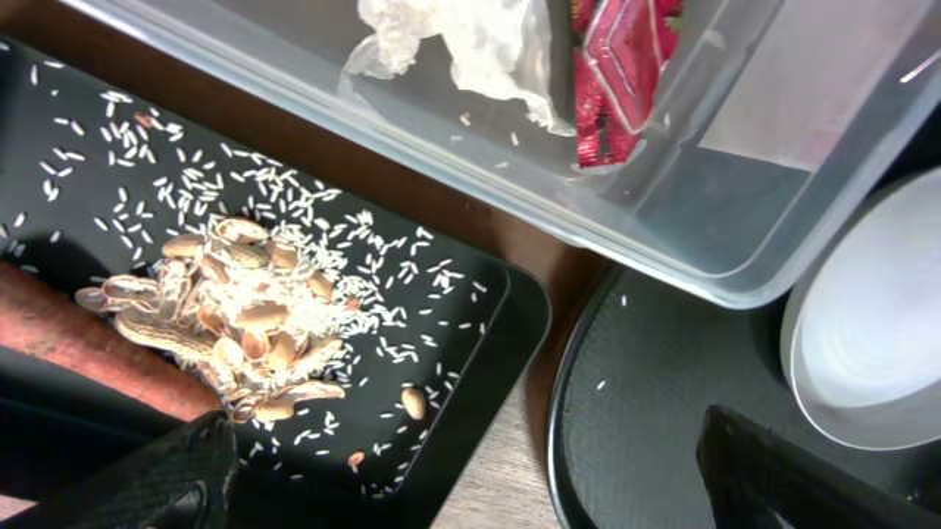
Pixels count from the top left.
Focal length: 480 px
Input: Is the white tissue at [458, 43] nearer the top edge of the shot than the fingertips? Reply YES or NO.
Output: YES
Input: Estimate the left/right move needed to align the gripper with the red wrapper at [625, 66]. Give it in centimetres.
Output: 6.6 to the right
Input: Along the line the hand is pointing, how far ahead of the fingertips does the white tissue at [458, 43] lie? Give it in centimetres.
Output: 13.4
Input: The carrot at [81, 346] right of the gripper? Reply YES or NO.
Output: NO
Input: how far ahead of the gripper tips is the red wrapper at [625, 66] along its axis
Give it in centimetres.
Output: 14.8
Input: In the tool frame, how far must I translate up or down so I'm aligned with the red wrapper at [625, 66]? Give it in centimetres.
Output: 5.9 up
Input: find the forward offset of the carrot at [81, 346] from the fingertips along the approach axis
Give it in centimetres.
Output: 10.2
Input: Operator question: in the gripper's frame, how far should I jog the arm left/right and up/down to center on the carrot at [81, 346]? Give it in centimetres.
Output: 17.3 to the left / 5.3 down
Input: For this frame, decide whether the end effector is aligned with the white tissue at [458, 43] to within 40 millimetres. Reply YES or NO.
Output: NO
